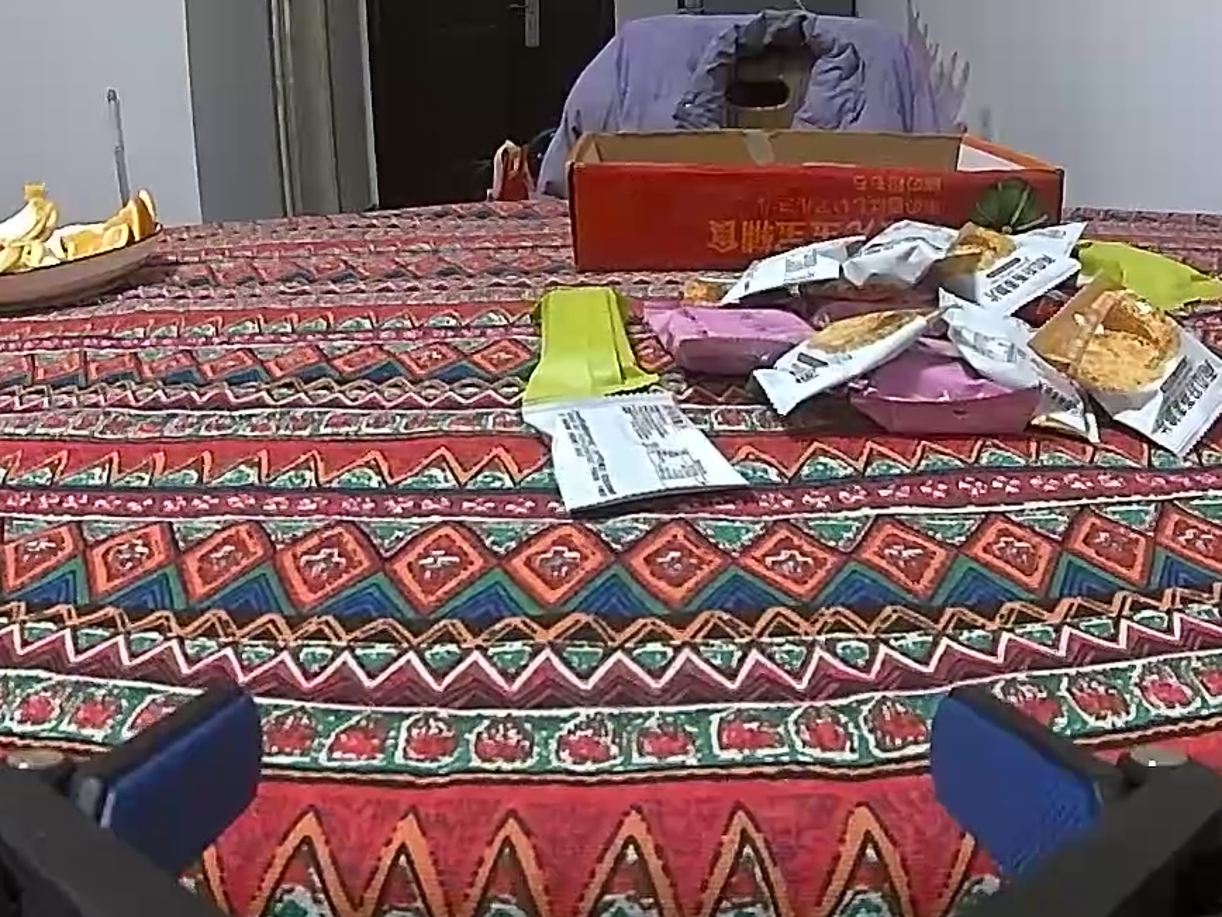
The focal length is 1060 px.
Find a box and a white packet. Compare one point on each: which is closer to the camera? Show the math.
Box: at (729, 195), depth: about 64.7 cm
White packet: at (838, 354), depth: about 40.4 cm
Depths: 40.4 < 64.7
Closer: white packet
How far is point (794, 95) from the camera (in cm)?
147.1
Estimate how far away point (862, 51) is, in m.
1.425
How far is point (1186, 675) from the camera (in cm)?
23.6
